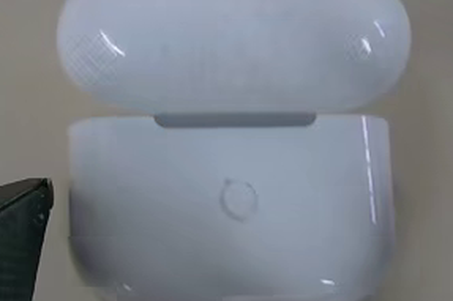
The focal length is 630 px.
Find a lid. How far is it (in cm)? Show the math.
Pixel: (157, 41)
Opposite edges: (59, 41), (409, 41)
Apparent size = 409 - 59 = 350 px
True size: about 4.7 cm
Depth = focal length * true size / apparent size = 630 * 4.7 / 350 = 8.5 cm
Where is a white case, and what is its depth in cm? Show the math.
Pixel: (226, 207)
Opposite edges: (70, 147), (389, 141)
Apparent size = sqrt((389 - 70)^2 + (147 - 141)^2) = 319 px
True size: about 4.8 cm
Depth = focal length * true size / apparent size = 630 * 4.8 / 319 = 9.5 cm
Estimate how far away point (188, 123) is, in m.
0.09
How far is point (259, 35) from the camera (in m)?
0.08
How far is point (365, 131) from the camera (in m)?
0.09
